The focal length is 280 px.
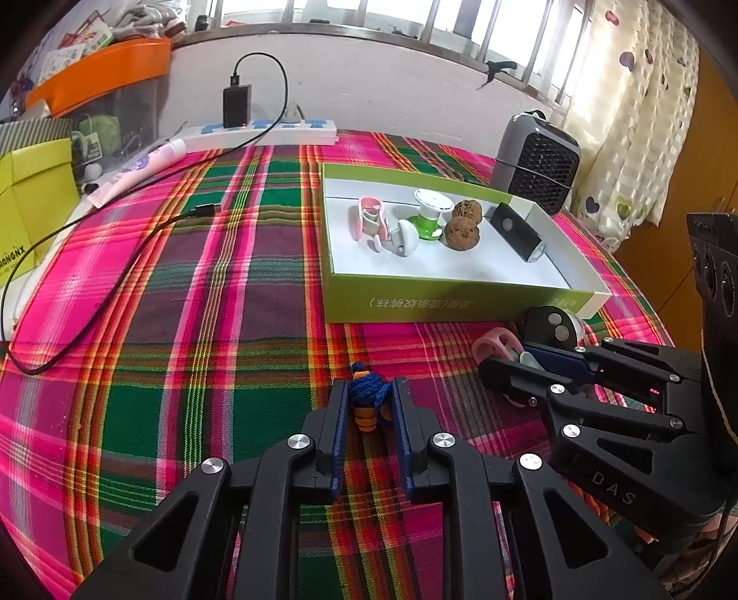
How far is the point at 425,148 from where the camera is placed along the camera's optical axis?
444 millimetres

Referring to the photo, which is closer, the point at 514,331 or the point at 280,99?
the point at 514,331

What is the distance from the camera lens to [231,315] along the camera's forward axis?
0.478ft

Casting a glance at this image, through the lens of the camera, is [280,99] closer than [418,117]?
Yes

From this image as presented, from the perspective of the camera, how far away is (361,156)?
0.346m

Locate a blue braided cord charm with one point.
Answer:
(366, 396)

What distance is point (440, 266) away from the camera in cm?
20.5

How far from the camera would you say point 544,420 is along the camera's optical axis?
0.100m

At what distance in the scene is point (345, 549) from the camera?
83 mm

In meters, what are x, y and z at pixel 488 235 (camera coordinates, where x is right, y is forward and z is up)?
(0.118, 0.256, 0.078)

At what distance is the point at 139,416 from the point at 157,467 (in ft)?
0.091

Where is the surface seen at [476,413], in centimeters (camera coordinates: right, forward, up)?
(5.6, 13.4, -5.2)

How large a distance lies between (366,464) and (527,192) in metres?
0.341

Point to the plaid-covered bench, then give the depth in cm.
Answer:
[193, 295], 14.9 cm

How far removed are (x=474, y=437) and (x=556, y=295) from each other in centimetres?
11.4

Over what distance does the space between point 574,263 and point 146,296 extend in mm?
357

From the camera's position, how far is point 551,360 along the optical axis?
0.131 m

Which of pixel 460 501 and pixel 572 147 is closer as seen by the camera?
pixel 460 501

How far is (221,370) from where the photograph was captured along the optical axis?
124 mm
